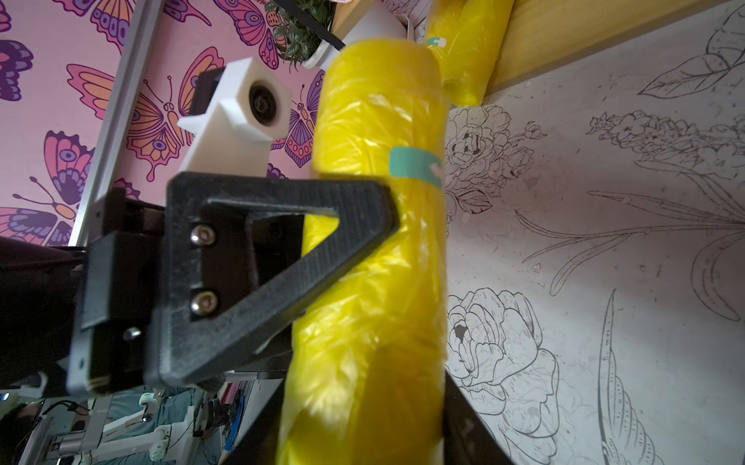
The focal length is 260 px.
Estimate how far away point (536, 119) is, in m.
0.258
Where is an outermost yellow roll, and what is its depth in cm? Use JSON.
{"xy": [366, 375], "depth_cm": 6.6}
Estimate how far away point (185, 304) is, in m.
0.081
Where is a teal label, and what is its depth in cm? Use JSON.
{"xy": [412, 163], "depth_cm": 8.1}
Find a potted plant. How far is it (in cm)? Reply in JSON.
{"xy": [301, 47], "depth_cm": 41.4}
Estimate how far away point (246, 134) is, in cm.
14.2
